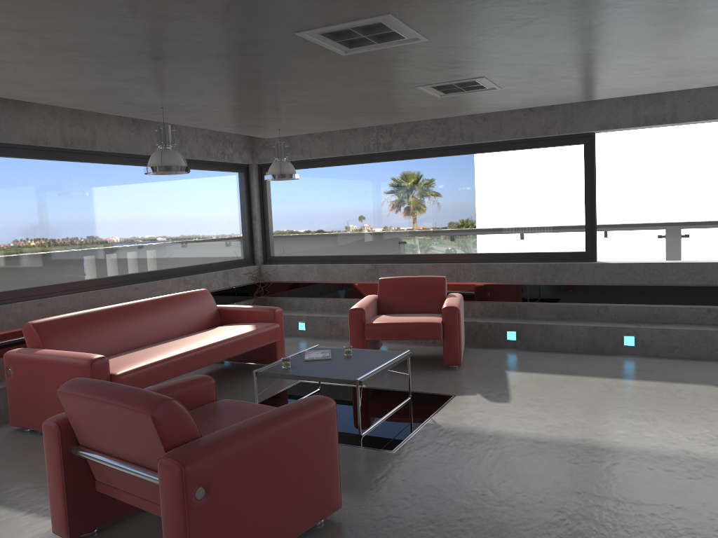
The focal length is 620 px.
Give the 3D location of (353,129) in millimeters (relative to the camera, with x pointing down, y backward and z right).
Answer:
(-1870, -8355, -80)

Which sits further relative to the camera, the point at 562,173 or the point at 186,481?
the point at 562,173

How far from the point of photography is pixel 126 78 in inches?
167

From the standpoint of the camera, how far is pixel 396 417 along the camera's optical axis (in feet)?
16.5

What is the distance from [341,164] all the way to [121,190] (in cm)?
295

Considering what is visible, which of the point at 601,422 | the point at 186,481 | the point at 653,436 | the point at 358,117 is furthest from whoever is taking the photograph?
the point at 358,117

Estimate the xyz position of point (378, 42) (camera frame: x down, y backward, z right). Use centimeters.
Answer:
(-134, -367, 11)

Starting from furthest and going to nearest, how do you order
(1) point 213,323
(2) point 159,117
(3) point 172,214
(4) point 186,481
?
1. (3) point 172,214
2. (1) point 213,323
3. (2) point 159,117
4. (4) point 186,481

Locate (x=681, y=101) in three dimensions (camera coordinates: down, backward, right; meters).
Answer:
(-1.78, -6.61, 3.43)

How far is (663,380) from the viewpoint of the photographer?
571 centimetres

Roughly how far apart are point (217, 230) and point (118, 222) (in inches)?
68.1

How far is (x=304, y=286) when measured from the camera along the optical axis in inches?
352

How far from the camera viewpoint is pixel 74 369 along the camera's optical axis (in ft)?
15.3

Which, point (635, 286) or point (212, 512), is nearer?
point (212, 512)

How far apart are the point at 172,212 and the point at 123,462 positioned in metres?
5.33

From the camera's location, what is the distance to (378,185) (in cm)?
848

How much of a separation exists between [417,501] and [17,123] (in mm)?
4996

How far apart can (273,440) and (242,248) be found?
6413 mm

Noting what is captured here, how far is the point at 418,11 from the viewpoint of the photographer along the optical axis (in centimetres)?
311

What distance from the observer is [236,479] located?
109 inches

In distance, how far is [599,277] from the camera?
715cm

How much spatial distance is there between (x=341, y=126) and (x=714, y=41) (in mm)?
3889

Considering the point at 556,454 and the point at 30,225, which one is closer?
the point at 556,454
